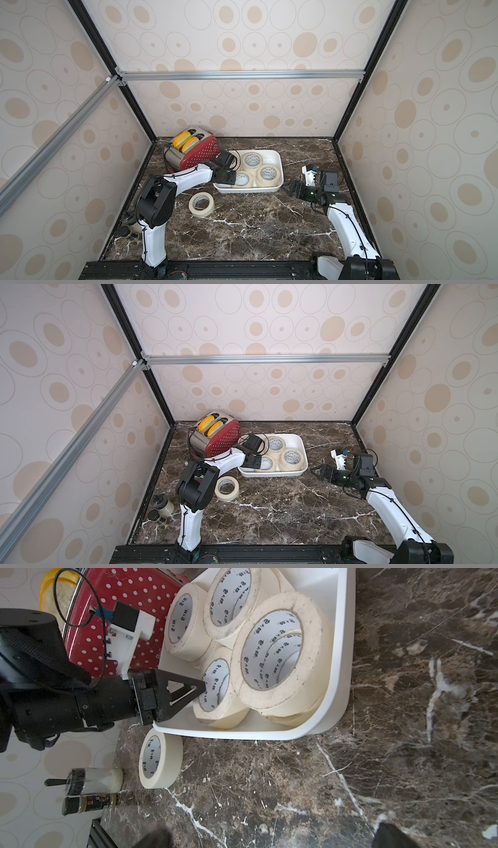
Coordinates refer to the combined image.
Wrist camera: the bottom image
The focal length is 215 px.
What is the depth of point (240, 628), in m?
0.26
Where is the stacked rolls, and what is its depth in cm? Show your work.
Position in the image: (310, 623)
Edge pixels: (278, 719), (281, 592)
Size in pixels = sqrt((281 - 278)^2 + (719 - 592)^2) = 127 px
Physical size ≈ 12.1 cm
Distance = focal length * physical size / size in pixels = 215 * 12.1 / 127 = 20.5 cm
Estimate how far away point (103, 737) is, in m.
0.72
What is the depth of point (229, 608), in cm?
32.6
